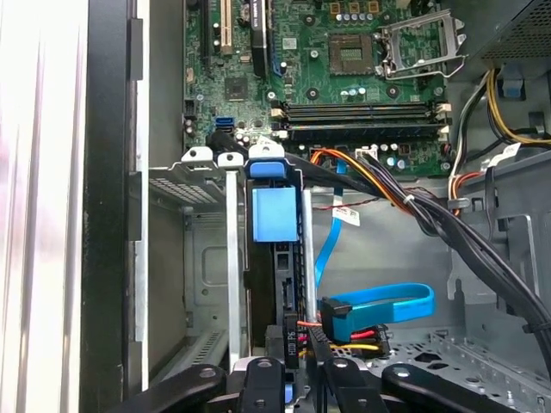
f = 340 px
Query: Is the square metal-capped processor chip at (350, 51) narrow enough to fit between the fingers when they open to 0.066 m? Yes or no?
Result: yes
Query: How should the motherboard at (303, 75) be displaced, using the camera's left/right, up/down and forward/back directions, so that it sits where the square metal-capped processor chip at (350, 51) is? Give it in m.
Result: 0.046 m to the right, 0.024 m up, 0.001 m forward
Query: From the green board at (305, 29) to the motherboard at (303, 75): what is the 3D move in camera-relative left/right, up/down and forward/back? Give it in m.
Result: 0.002 m to the left, 0.047 m down, 0.005 m back
